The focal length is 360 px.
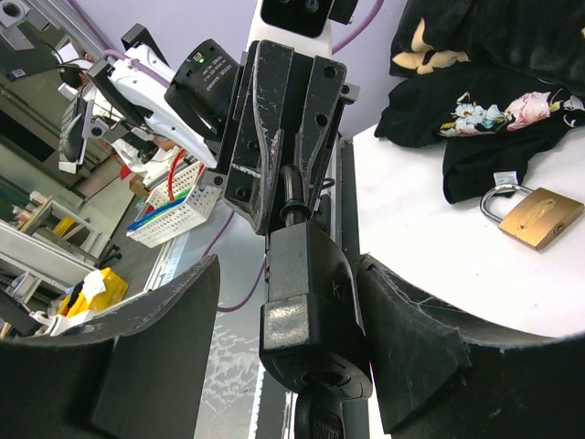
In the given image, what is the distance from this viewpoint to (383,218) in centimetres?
55.8

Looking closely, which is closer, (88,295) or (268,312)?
(268,312)

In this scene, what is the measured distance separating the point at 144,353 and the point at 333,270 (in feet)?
0.231

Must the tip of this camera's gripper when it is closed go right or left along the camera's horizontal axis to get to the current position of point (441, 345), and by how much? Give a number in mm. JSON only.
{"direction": "right", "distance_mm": 30}

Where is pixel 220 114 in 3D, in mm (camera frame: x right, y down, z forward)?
(-57, -84, 282)

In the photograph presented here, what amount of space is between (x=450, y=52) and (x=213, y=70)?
17.00 inches

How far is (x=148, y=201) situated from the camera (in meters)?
1.140

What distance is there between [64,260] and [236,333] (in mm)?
3474

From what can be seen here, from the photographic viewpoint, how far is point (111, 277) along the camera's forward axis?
300.7 cm

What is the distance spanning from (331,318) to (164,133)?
1.559 feet

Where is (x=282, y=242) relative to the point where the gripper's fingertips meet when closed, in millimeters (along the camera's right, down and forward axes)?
(-2, -9, -22)

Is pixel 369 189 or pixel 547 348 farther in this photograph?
pixel 369 189

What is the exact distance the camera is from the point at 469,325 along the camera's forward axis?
77 millimetres

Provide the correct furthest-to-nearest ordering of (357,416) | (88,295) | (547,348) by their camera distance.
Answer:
1. (88,295)
2. (357,416)
3. (547,348)

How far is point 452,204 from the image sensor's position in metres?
0.482

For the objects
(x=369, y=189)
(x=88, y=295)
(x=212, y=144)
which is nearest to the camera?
(x=212, y=144)

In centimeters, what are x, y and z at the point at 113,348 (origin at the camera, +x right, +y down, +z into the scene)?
(-3.0, 2.2, 5.9)

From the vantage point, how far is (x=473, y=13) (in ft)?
1.482

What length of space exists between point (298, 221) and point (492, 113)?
1.459 feet

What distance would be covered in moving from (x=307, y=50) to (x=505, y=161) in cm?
34.2

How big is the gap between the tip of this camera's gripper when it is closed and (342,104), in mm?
130

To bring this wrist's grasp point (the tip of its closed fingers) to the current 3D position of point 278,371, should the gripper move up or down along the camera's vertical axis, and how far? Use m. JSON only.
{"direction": "down", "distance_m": 0.030}

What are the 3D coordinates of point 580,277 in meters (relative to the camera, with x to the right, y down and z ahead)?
(0.279, 0.055, 0.341)

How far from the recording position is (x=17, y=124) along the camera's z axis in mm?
4547

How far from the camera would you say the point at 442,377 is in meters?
0.065

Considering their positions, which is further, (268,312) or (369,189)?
(369,189)

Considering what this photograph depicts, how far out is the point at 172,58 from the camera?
28.34 inches
